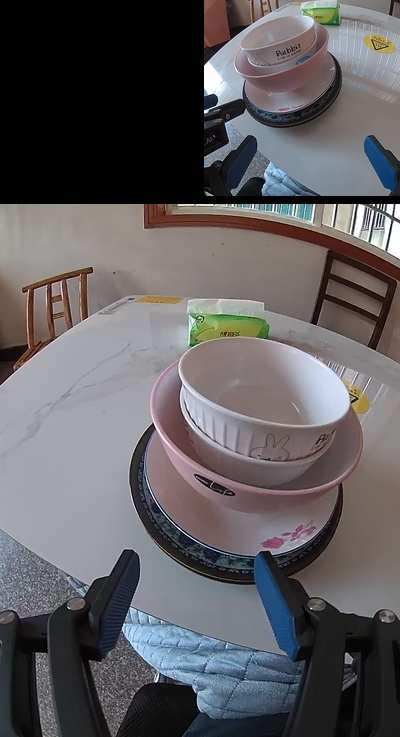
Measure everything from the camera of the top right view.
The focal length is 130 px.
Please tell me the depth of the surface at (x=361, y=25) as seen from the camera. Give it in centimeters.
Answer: Maybe 36.0 cm.
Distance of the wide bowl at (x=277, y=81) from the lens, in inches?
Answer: The camera is 5.8 in from the wide bowl at (x=277, y=81).
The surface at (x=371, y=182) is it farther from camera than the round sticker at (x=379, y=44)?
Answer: no
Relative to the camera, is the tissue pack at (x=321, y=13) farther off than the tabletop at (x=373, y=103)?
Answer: yes
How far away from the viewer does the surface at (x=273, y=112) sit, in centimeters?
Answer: About 18.8 cm from the camera.
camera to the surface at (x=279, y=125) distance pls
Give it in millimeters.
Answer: The depth is 187 mm.
